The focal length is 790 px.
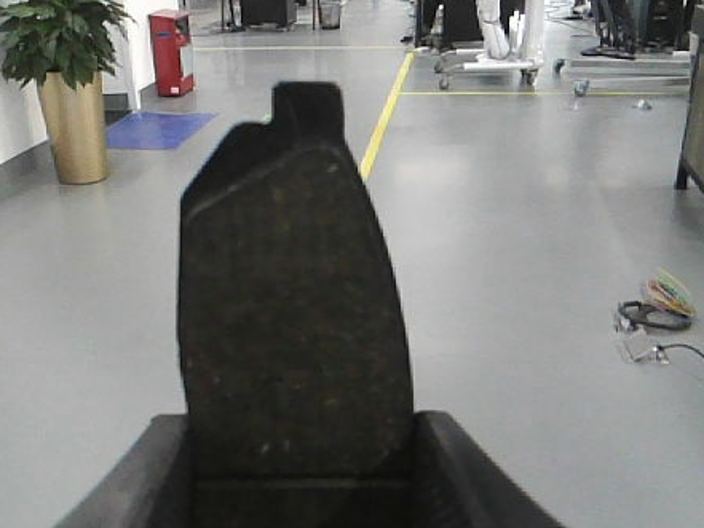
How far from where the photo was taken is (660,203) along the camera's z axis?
3.404m

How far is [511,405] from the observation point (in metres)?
2.035

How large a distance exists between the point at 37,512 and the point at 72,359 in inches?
25.65

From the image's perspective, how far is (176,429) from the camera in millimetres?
112

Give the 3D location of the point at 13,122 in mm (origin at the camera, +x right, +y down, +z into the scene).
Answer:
(-1630, -686, 3725)

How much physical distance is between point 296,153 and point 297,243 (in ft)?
0.042

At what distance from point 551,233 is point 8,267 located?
6.744 feet

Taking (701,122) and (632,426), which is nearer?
(632,426)

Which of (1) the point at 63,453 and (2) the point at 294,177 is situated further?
(1) the point at 63,453

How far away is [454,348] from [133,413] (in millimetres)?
918

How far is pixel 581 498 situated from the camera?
1.719 metres

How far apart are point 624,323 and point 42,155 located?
297.7 cm

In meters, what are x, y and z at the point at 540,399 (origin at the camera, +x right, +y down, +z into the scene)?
(0.480, 0.349, 2.058)

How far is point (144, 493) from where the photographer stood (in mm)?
93

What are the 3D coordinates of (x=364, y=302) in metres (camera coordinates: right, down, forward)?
(0.002, 0.006, 0.115)

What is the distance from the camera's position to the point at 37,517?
5.345ft

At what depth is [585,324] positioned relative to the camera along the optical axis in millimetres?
2433

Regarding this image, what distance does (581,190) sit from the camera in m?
3.562

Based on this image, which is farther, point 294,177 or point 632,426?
point 632,426

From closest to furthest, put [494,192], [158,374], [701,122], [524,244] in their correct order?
[158,374]
[524,244]
[701,122]
[494,192]

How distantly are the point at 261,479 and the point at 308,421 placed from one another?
0.42 inches

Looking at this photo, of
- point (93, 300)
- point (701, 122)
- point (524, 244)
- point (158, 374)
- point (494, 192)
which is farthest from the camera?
point (494, 192)

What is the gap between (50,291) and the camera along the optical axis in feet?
8.704
